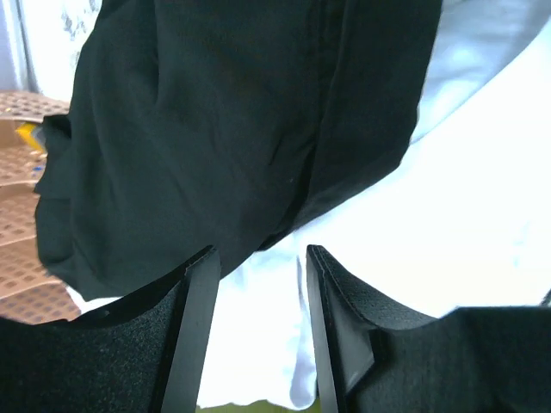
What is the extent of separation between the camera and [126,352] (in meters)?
0.059

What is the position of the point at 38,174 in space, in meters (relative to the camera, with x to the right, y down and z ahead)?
(-0.325, -0.050, 0.451)

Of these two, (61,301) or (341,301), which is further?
(61,301)

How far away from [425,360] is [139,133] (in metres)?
0.195

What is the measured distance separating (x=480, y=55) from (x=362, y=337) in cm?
15.7

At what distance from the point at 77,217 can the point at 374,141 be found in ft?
0.700

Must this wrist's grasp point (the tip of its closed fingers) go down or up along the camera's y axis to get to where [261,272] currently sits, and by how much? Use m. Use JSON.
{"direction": "down", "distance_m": 0.031}

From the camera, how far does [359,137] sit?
147 mm

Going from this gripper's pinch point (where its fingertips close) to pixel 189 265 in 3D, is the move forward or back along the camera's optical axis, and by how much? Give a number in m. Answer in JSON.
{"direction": "back", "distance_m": 0.036}

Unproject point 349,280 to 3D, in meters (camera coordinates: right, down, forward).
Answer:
(0.021, 0.020, 0.100)

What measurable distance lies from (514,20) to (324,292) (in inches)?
6.52

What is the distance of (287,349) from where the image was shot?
256 mm

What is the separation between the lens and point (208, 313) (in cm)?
12.8

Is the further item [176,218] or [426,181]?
[176,218]

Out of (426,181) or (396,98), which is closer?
(396,98)

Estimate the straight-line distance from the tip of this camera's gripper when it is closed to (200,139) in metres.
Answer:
0.067

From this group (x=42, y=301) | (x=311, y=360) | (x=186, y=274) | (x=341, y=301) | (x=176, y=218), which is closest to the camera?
(x=341, y=301)

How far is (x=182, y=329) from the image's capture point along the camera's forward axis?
0.093m

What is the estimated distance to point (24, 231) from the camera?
0.462m

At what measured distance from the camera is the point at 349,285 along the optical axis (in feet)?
0.314

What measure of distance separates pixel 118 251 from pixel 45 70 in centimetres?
40.4

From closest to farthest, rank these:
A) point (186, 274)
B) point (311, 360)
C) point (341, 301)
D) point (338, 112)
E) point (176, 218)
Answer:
point (341, 301)
point (186, 274)
point (338, 112)
point (176, 218)
point (311, 360)

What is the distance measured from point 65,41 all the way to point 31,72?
95 mm

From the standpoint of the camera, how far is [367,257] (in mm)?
191

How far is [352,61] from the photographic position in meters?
0.137

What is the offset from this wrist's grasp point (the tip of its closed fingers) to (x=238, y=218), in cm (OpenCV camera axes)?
(-1.4, -1.4, 2.5)

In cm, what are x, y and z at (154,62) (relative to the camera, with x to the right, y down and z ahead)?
(-6.5, -7.8, 17.6)
